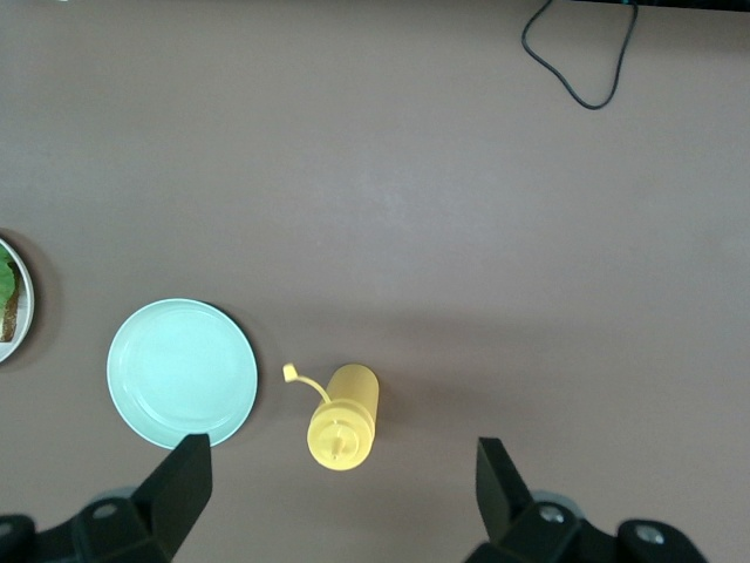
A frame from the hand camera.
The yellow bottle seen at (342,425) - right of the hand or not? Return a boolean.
false

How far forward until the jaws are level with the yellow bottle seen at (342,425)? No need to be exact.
24 centimeters

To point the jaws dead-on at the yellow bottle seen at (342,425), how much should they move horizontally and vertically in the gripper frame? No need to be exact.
left by 2 centimeters, down by 10 centimeters

